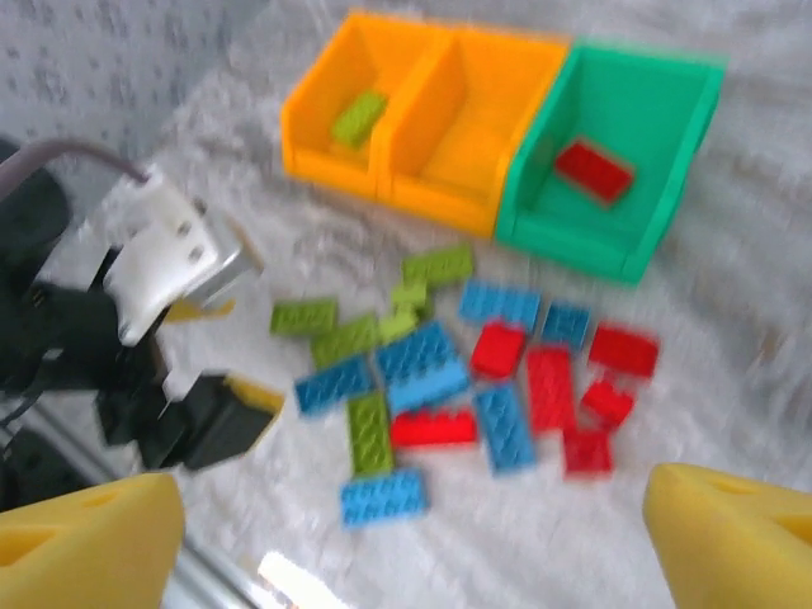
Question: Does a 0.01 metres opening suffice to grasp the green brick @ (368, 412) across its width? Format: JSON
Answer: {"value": false}

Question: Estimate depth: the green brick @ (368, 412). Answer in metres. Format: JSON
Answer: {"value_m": 0.400}

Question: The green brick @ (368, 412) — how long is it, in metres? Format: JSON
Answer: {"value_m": 0.062}

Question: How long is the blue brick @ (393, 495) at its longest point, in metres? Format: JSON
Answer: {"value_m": 0.065}

